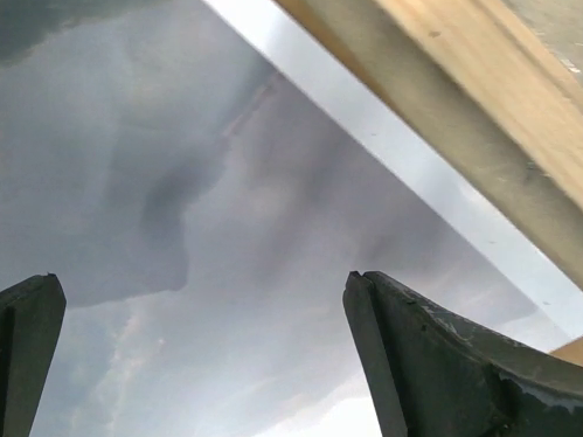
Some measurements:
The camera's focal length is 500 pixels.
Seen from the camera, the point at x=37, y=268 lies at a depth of 189mm.
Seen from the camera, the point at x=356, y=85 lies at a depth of 140mm.
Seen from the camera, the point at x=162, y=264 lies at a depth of 179mm.
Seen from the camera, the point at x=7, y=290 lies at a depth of 117mm.
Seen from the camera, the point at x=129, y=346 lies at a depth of 201mm.
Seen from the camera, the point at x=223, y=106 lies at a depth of 148mm.
